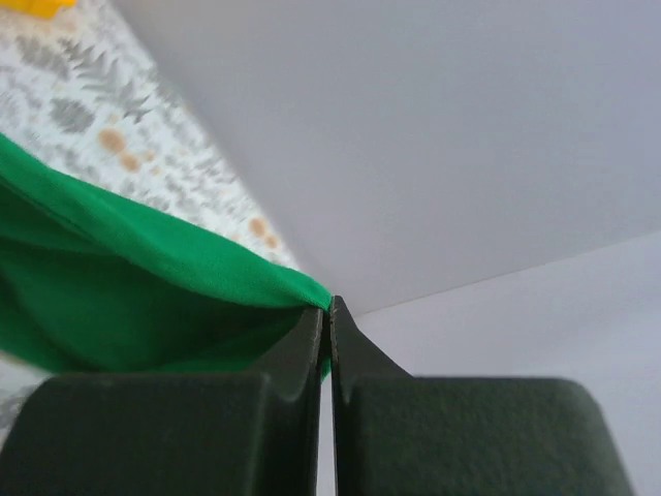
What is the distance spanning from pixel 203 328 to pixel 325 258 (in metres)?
0.69

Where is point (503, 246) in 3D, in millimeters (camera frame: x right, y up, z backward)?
(297, 10, -697)

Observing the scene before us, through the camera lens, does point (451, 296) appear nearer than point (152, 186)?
No

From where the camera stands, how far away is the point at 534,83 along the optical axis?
1.829 feet

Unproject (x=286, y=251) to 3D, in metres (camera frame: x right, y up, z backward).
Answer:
(-0.092, 0.002, -0.843)

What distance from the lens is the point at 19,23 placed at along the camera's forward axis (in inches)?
22.40

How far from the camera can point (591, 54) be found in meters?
0.52

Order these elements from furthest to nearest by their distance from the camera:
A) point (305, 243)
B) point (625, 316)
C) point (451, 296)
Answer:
1. point (305, 243)
2. point (451, 296)
3. point (625, 316)

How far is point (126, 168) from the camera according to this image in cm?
62.4

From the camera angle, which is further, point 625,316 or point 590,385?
point 625,316

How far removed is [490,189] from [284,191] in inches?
15.07

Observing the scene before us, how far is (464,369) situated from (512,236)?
0.25 m

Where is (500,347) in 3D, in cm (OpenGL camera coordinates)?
(24.5, -13.8, -58.3)

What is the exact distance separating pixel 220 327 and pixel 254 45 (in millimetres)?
628

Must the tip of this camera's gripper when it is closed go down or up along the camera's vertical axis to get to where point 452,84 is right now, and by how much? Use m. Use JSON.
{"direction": "up", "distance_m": 0.267}

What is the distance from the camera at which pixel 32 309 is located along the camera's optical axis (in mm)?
174

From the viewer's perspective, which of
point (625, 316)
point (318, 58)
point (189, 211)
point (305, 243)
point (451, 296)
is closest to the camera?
point (625, 316)

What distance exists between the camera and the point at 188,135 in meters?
0.74

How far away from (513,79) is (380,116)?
0.20 metres

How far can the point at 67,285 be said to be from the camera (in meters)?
0.17

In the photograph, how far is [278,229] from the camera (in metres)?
0.84

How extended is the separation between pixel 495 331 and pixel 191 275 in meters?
0.57

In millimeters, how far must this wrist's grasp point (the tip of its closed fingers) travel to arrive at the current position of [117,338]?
100

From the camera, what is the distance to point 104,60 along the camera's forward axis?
655mm

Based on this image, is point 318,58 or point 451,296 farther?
point 451,296

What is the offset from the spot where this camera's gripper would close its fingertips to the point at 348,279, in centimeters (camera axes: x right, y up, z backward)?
(3.9, -3.9, -71.9)

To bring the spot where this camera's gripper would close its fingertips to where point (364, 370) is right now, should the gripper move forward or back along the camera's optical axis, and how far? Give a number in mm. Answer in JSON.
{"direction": "back", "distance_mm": 68}
